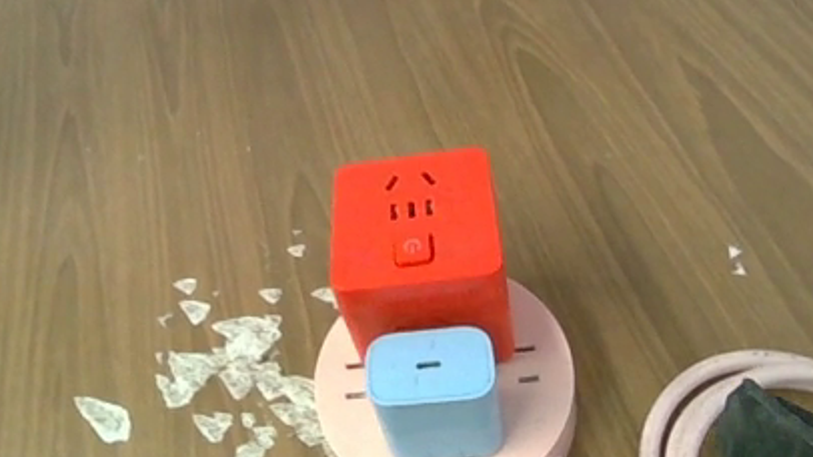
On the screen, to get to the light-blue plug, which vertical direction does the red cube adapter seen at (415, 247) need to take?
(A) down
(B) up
(A)
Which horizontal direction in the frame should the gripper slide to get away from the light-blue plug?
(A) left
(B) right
(A)
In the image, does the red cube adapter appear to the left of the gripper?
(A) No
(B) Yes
(A)
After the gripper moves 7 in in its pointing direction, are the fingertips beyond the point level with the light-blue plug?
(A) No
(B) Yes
(B)
